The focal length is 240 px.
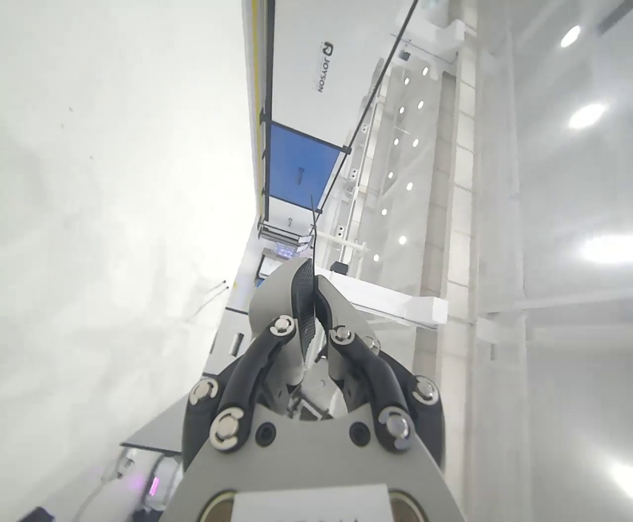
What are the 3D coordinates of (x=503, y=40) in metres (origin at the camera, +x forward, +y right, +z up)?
(3.479, 3.200, 3.940)

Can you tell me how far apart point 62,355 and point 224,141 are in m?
0.35

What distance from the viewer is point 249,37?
4.700ft

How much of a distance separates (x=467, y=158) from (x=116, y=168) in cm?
461.9

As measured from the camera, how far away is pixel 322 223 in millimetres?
5168

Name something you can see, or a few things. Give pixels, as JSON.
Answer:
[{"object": "thin black zip tie", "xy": [315, 243]}]

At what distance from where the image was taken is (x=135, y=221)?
0.728ft

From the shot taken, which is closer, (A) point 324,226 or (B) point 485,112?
(B) point 485,112

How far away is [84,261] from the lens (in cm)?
17.6

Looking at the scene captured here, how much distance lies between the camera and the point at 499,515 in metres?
2.05

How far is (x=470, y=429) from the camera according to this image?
260.9cm

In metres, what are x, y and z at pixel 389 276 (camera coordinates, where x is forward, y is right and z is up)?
(4.441, 1.537, -0.029)

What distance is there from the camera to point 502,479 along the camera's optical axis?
2152mm

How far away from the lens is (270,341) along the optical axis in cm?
8.4

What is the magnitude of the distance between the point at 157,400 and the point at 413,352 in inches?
148.57

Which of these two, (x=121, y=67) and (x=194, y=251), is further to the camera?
(x=194, y=251)

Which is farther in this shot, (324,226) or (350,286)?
(324,226)

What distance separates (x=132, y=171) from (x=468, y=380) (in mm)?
3593
